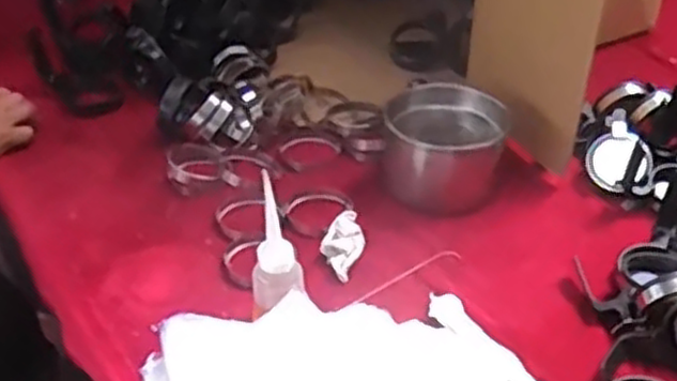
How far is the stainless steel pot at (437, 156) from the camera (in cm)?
85.6
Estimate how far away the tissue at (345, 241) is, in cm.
78.2
